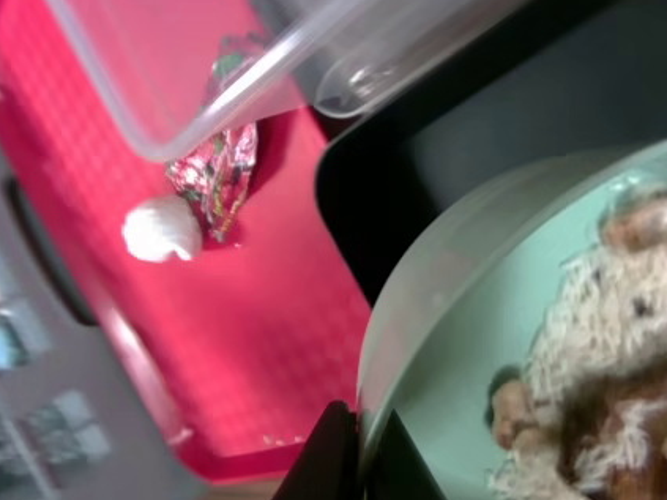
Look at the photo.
The estimated depth of point (494, 27) from the camera is 166 millimeters.
Measured from the camera, point (55, 163) is 424 millimeters away.
The z-distance from the camera to point (164, 328) is 401 millimeters.
Comparing how far point (212, 167) and point (81, 402) are from the camera, the farther is point (81, 402).
Point (555, 7) lies at roughly 162 millimeters from the camera.
The distance from the camera to point (647, 410) is 105 millimeters.
